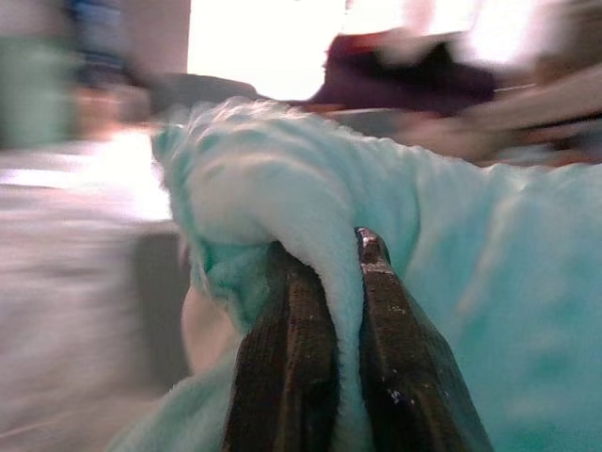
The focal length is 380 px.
Input: How far back from the lens is pixel (372, 207)? No need to be exact.
Output: 11 cm
Input: i need the depth for pixel (307, 236)
No need to be exact.
Output: 7 cm
Input: What depth does the camera see pixel (359, 414) at? No need to be exact.
Output: 6 cm
Input: what is distance of pixel (508, 220) to the camera
No need to be exact.
Output: 12 cm
Input: Camera distance of pixel (259, 158)? No need to be exact.
Output: 10 cm
Input: Could you estimate how far pixel (272, 147) is from the camera? No need to be exact.
Output: 11 cm
